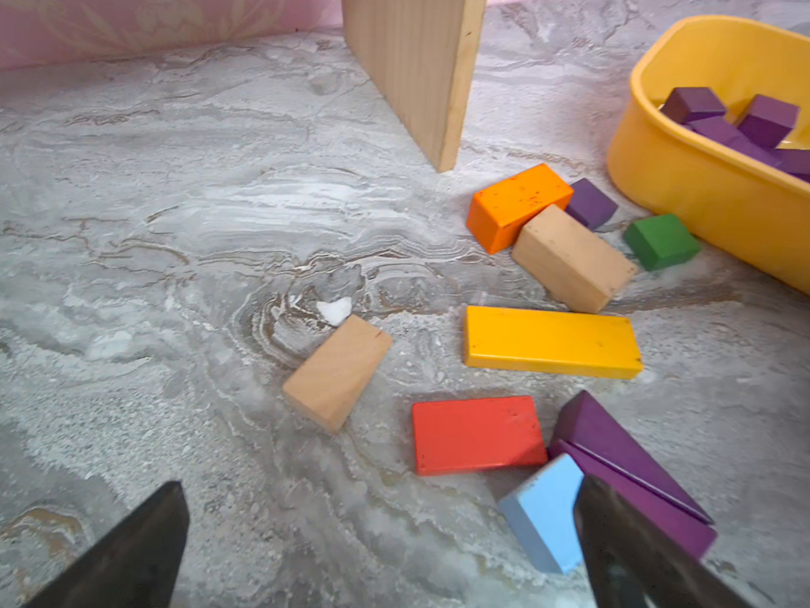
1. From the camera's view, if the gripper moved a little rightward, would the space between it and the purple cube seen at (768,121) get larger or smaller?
smaller
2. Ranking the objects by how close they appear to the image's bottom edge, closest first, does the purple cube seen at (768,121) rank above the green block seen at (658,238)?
no
